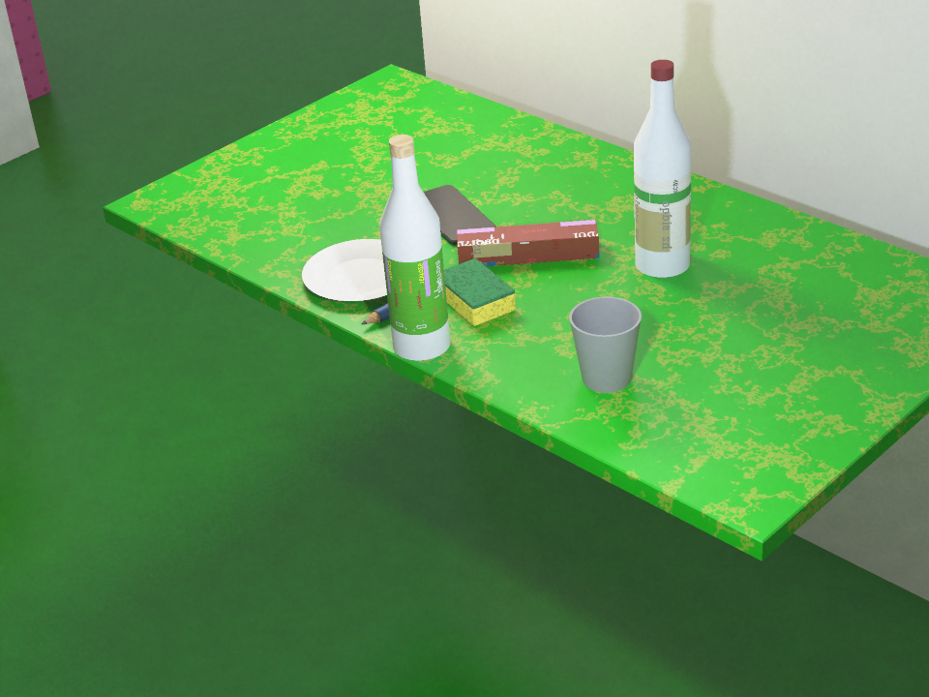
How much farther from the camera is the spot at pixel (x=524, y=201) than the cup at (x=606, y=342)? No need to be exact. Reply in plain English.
I'd say 47 centimetres.
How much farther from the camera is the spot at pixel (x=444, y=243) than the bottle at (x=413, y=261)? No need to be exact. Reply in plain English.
I'd say 32 centimetres.
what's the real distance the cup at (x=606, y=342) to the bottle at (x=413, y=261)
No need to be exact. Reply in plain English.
They're about 26 centimetres apart.
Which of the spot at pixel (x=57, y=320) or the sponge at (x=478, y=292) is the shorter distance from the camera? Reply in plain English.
The sponge at (x=478, y=292) is the nearer one.
